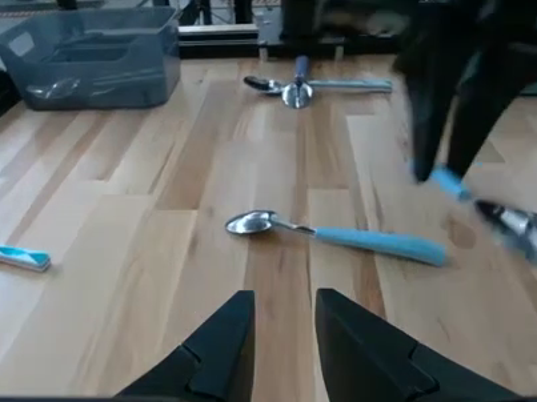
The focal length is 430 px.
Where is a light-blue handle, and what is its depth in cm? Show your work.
Location: (417, 249)
Edges: (318, 227), (447, 255)
Size in the image = sqrt((447 - 318)^2 + (255 - 227)^2) = 132 px
Physical size: about 8.8 cm
Distance = focal length * physical size / size in the image = 430 * 8.8 / 132 = 28.7 cm
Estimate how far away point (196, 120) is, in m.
0.484
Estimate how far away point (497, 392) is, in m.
0.060
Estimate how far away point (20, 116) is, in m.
0.520
